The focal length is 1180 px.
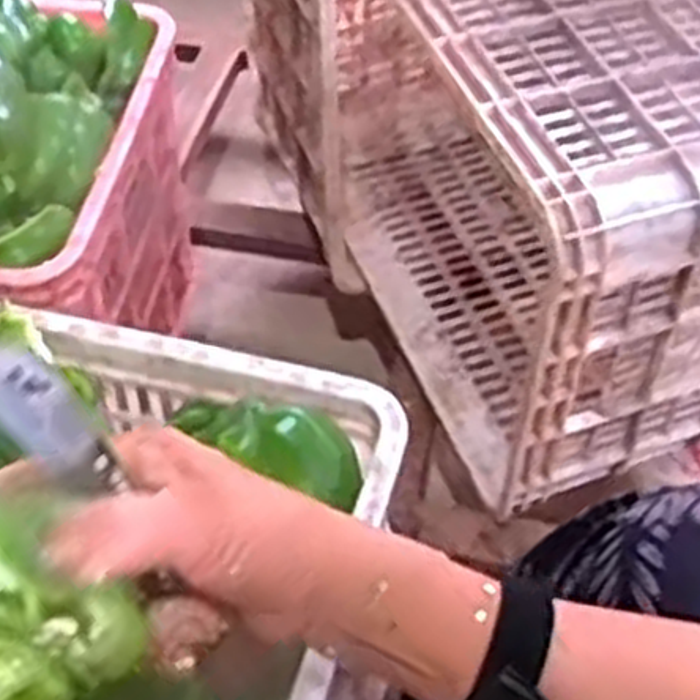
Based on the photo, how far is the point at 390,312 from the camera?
112.4 cm

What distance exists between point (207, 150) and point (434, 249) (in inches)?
15.57

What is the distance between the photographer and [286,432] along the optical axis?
2.279 feet

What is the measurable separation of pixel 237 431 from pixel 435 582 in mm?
262

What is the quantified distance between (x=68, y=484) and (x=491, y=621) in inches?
6.50

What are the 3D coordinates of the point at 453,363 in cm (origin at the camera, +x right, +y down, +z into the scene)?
(9.4, 1.2, 108.6)

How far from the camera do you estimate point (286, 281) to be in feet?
4.377

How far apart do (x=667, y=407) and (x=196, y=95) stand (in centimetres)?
70.1

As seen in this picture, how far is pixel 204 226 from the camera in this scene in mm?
1280

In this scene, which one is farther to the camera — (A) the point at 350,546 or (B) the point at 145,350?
(B) the point at 145,350

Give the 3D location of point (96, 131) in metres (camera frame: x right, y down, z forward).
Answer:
(-0.195, -0.168, 0.898)

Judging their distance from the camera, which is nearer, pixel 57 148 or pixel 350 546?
pixel 350 546

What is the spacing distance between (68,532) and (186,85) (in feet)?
3.508

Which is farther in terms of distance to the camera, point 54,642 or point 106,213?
point 106,213

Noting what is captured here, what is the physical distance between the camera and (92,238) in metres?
0.851

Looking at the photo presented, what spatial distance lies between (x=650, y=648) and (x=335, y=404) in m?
0.321

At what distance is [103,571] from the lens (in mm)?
404

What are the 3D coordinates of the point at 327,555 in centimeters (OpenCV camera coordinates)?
(-0.9, 7.7, 45.5)

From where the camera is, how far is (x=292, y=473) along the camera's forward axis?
0.697 metres

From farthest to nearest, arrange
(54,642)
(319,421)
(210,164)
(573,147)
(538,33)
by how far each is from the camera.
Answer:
1. (210,164)
2. (538,33)
3. (573,147)
4. (319,421)
5. (54,642)

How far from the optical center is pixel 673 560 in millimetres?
568

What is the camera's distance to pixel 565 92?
2.772ft

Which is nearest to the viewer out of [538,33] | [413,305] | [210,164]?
[538,33]
